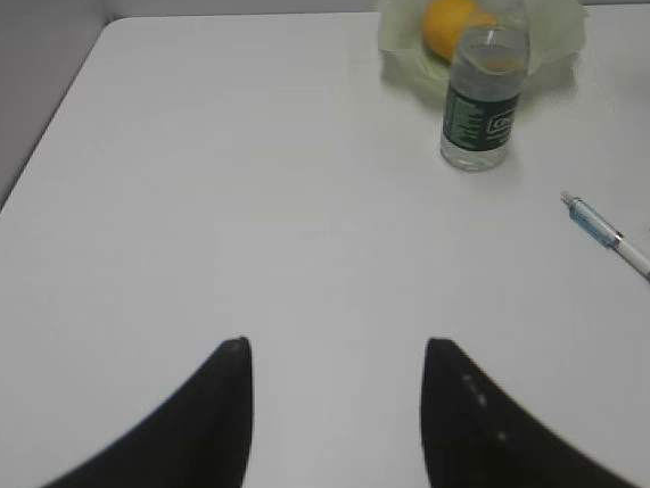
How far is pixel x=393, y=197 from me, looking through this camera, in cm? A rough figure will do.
around 48 cm

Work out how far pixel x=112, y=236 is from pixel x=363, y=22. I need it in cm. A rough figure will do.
around 40 cm

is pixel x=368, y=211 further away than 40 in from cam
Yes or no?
no

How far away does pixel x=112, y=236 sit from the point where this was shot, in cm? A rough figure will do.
around 47 cm

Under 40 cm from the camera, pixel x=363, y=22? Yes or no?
no

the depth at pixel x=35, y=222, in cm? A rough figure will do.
around 48 cm

